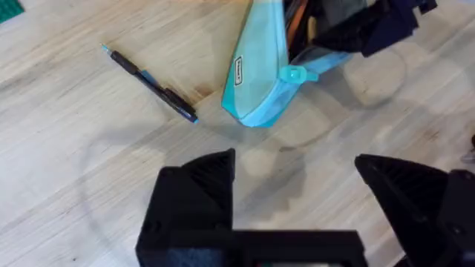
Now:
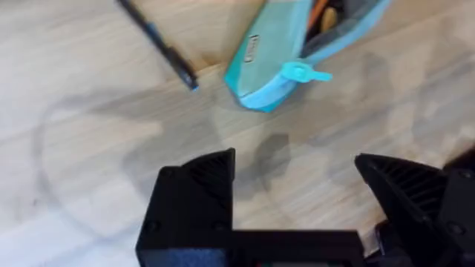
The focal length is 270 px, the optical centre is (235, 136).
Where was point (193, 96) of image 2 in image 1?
[195, 129]
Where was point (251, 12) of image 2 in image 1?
[234, 39]
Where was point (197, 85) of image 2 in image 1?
[197, 117]
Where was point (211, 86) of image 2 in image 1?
[211, 115]
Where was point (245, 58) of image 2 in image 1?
[235, 81]
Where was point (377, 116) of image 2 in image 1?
[383, 107]
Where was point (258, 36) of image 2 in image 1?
[241, 58]
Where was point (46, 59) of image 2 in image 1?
[60, 124]
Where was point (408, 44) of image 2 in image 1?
hidden
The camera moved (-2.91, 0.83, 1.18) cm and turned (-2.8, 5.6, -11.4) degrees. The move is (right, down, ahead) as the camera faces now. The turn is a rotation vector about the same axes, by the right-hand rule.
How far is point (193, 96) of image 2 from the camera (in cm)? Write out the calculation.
Match in image 1: (195, 129)
Lens distortion: small
Corrected for the turn = (195, 129) rotated by (2.8, -5.6, 11.4) degrees = (171, 105)
Parallax in x = 171 − 193 = -22 px
Pixels from centre = 171 − 235 = -64 px
Depth = (focal length × move right − pixels from centre × move ahead) / parallax = (270 × (-2.91) − (-64) × 1.18) / (-22) = (-785.7 − (-75.52)) / (-22) = -710.18 / (-22) = 32.3 cm
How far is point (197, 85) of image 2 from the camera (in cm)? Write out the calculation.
Match in image 1: (197, 117)
Lens distortion: small
Corrected for the turn = (197, 117) rotated by (2.8, -5.6, 11.4) degrees = (175, 93)
Parallax in x = 175 − 197 = -22 px
Pixels from centre = 175 − 235 = -60 px
Depth = (focal length × move right − pixels from centre × move ahead) / parallax = (270 × (-2.91) − (-60) × 1.18) / (-22) = (-785.7 − (-70.8)) / (-22) = -714.9 / (-22) = 32.5 cm
